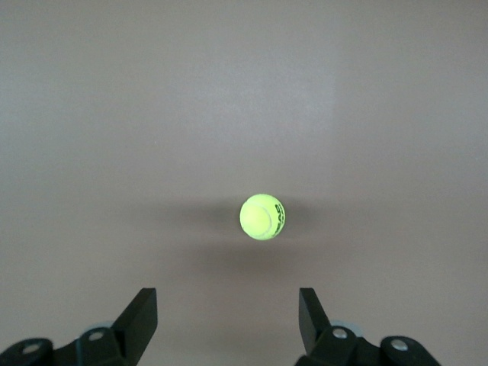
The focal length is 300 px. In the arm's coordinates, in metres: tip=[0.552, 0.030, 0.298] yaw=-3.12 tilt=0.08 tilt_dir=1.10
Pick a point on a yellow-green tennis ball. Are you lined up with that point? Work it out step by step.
Yellow-green tennis ball: at (261, 213)
Where the gripper would land: (246, 200)
Error right in the image ~ 0.023 m
Error up in the image ~ -0.013 m
Image right, in the arm's axes = (cos(yaw), sin(yaw)) = (cos(-3.12), sin(-3.12)) = (-1.000, -0.022)
Image up, in the arm's axes = (-sin(yaw), cos(yaw)) = (0.022, -1.000)
Move = error right * image right + error up * image up = 0.023 * (-1.000, -0.022) + (-0.013) * (0.022, -1.000) = (-0.023, 0.012) m
Target = tip + move = (0.552, 0.030) + (-0.023, 0.012) = (0.529, 0.042) m
Distance to move = sqrt((-0.023)**2 + 0.012**2) = 0.026 m
Lined up (within 0.02 m)? 0.026 >= 0.02, so no
